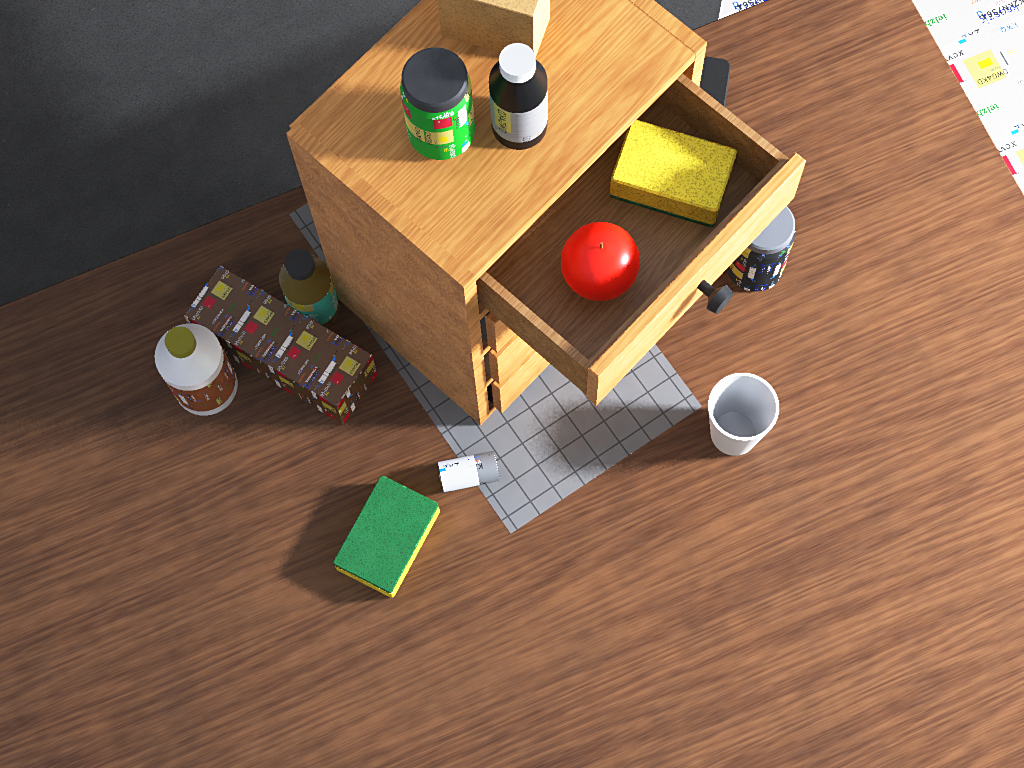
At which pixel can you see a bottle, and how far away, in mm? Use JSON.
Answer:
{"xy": [309, 287], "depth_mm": 1843}

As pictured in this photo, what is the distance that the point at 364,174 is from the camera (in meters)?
1.549

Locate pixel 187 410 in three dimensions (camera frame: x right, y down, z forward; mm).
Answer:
(-353, 29, 1916)

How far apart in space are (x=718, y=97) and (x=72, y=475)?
837 mm

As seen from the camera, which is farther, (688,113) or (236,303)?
(236,303)

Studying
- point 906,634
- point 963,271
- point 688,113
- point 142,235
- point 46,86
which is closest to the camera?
point 688,113

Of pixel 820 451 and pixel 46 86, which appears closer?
pixel 820 451

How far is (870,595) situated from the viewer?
6.039 feet

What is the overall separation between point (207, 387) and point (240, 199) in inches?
36.34

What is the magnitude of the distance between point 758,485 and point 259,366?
54.9cm

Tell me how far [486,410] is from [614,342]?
0.390 m

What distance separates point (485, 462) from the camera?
1859mm

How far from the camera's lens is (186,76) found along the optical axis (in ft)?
7.635

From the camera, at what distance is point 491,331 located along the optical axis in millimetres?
1655

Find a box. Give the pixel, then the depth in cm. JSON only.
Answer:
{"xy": [284, 345], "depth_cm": 186.7}

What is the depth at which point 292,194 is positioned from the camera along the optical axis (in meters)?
1.995

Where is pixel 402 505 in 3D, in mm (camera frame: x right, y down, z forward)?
(-115, 128, 1849)

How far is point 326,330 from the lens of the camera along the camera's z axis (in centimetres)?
187.2

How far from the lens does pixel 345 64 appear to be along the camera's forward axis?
8.105 ft
